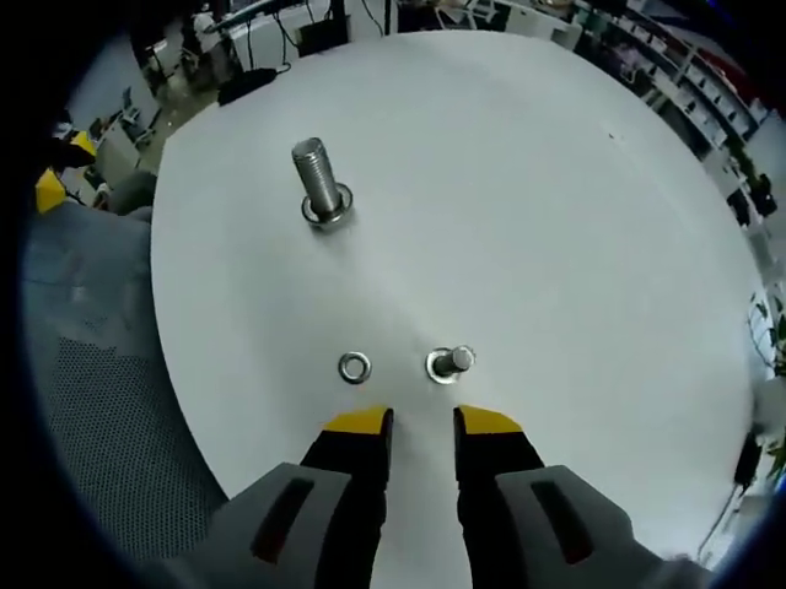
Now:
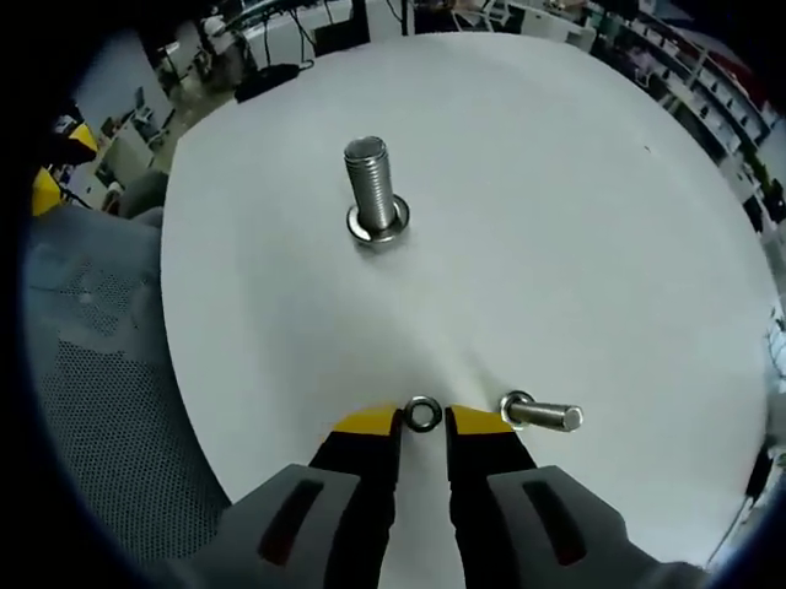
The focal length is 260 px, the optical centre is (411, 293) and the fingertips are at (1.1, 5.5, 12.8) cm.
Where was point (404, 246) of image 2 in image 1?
[350, 227]
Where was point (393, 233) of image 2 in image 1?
[339, 215]
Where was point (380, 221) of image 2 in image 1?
[326, 205]
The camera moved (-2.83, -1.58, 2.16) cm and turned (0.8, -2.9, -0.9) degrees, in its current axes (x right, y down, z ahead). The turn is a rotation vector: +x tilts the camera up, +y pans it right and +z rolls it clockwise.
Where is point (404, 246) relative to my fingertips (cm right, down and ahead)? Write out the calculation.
Same point in image 1: (350, 227)
Lens distortion: too large to triangulate
Depth by eye: about 15.4 cm
Right of the camera = (x - centre x) * depth / focal length = (404 - 411) * 15.4 / 260 = -0.4 cm
Down from the camera = (y - centre y) * depth / focal length = (246 - 293) * 15.4 / 260 = -2.8 cm
Offset = (right, down, depth) - fingertips = (-0.4, -2.8, 15.4) - (1.1, 5.5, 12.8) = (-1.5, -8.3, 2.6) cm
Between the fingers? no
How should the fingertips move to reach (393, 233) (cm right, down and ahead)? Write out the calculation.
Same point in image 1: (339, 215)
Lens distortion: too large to triangulate
Depth by eye: about 13.8 cm
Right of the camera = (x - centre x) * depth / focal length = (393 - 411) * 13.8 / 260 = -1.0 cm
Down from the camera = (y - centre y) * depth / focal length = (233 - 293) * 13.8 / 260 = -3.2 cm
Offset = (right, down, depth) - fingertips = (-1.0, -3.2, 13.8) - (1.1, 5.5, 12.8) = (-2.1, -8.7, 1.0) cm
Between the fingers? no
